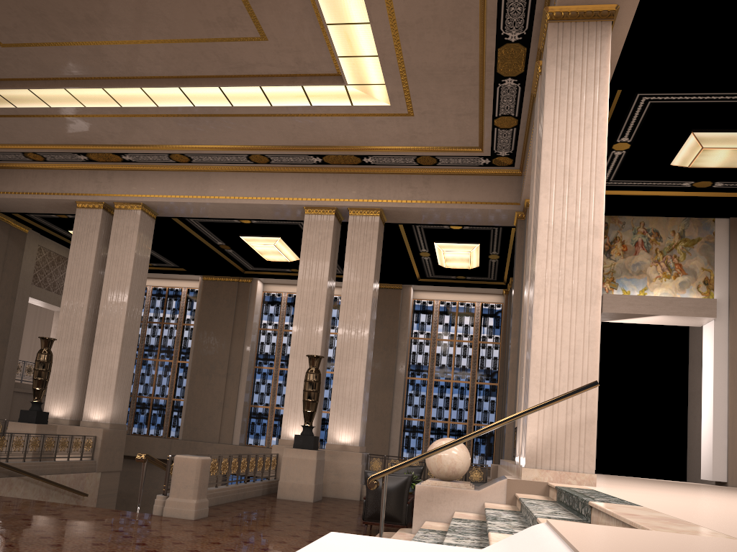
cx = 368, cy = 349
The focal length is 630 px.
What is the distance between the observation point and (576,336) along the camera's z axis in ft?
22.1

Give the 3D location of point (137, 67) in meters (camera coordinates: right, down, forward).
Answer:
(-4.12, -5.03, 11.31)

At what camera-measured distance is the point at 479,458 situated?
20102 millimetres

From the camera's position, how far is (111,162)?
15.1 metres

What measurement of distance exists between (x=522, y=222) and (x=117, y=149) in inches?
363

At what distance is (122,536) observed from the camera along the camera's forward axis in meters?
6.68

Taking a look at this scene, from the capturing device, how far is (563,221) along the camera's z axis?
6.94m

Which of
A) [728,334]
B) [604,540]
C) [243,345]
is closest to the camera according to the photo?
[604,540]

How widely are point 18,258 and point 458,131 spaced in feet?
42.3

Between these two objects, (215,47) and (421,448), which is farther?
(421,448)

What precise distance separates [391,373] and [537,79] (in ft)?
41.6

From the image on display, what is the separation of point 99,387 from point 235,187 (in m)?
5.57

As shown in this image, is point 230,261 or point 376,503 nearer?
point 376,503

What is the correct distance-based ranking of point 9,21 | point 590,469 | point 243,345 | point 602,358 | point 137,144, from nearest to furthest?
point 590,469, point 9,21, point 137,144, point 602,358, point 243,345

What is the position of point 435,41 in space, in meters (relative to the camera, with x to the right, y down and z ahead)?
(1.02, -4.68, 9.64)

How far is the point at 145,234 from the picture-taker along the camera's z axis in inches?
607

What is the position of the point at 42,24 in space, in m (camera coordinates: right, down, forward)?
(-5.30, -5.28, 10.32)

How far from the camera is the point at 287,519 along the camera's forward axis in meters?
9.17

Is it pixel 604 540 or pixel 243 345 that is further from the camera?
pixel 243 345

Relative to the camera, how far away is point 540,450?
6.60 meters

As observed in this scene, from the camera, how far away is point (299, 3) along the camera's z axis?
30.4 ft

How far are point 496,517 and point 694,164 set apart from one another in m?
8.43

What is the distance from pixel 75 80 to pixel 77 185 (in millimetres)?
3931
